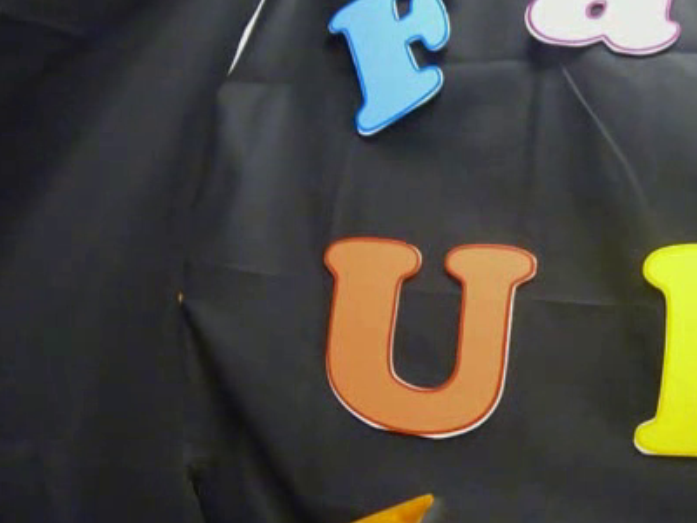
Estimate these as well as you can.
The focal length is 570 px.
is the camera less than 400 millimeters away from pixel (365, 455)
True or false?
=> False
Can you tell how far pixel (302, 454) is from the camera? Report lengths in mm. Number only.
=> 760
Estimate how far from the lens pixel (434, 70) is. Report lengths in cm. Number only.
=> 74
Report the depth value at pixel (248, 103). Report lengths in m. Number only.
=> 0.88
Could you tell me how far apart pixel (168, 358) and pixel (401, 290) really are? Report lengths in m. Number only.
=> 0.41
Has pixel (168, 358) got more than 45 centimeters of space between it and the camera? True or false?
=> True
